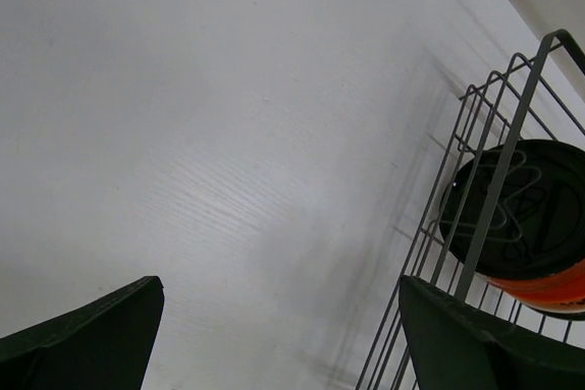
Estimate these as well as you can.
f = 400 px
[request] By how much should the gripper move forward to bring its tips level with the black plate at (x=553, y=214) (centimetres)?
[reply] 17.3 cm
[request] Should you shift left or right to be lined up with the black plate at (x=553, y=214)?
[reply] right
